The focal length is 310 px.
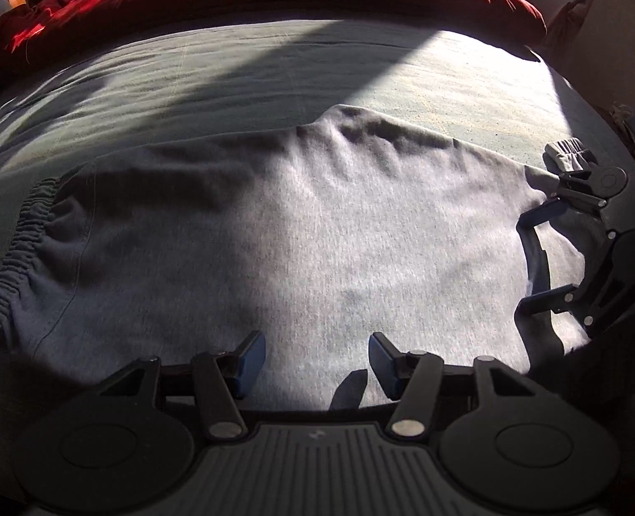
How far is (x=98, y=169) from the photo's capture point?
213 mm

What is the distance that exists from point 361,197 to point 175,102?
0.258 m

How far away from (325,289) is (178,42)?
54.5 cm

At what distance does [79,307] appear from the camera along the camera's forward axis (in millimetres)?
165

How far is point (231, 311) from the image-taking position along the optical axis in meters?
0.181

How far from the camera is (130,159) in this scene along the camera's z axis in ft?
0.744

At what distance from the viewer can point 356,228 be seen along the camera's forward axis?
0.229 metres

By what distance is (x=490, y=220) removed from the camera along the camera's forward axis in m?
0.251

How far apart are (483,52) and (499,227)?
1.851 feet

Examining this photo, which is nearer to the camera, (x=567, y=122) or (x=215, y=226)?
(x=215, y=226)

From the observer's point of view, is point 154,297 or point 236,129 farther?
point 236,129

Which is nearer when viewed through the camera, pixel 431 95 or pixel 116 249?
pixel 116 249

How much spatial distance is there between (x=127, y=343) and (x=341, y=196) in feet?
0.618

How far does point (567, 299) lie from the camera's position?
0.549 feet

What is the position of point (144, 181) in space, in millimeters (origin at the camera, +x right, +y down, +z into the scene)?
(-143, -64, 225)

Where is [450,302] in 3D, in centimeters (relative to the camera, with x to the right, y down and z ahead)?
(9.2, 3.1, 20.2)

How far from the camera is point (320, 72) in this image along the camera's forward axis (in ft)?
1.218

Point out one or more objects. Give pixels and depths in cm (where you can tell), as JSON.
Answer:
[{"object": "elastic waistband", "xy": [23, 242]}, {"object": "small bunched cuff", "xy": [568, 156], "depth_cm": 31.5}, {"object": "bed", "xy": [465, 95], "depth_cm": 38.1}, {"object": "grey sweatpants", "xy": [302, 242], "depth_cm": 21.5}, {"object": "red blanket", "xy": [276, 4], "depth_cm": 53.5}]
